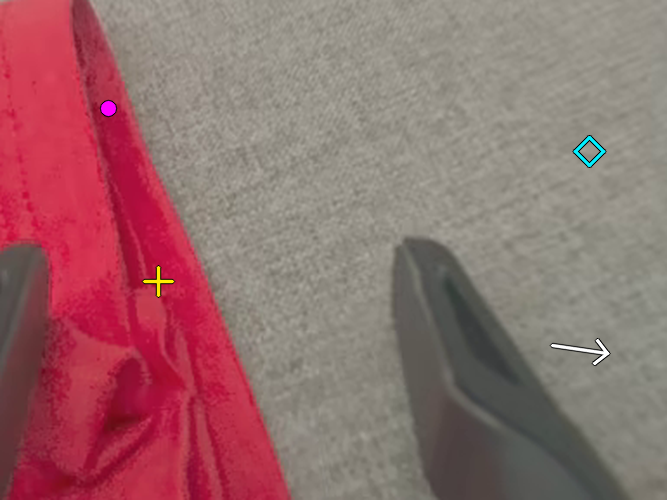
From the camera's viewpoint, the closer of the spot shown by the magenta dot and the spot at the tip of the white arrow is the spot at the tip of the white arrow.
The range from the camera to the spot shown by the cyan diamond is 13.0 centimetres.
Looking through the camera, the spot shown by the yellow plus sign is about 12.5 centimetres away.
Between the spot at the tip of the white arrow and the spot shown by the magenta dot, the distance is 8.5 centimetres.
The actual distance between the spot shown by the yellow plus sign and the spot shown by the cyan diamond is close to 6.6 centimetres.
